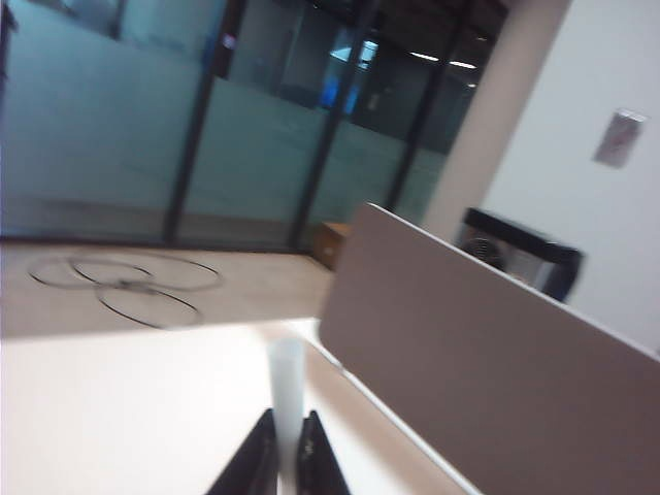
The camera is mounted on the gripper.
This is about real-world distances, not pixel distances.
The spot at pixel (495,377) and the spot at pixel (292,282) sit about 248 cm from each other.
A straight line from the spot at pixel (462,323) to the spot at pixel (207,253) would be 259 cm long.
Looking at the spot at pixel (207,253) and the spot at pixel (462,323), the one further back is the spot at pixel (207,253).
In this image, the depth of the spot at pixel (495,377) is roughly 72 cm.
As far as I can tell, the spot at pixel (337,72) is 335 cm from the camera.
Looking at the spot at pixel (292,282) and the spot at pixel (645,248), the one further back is the spot at pixel (292,282).
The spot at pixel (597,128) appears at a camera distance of 191 cm.
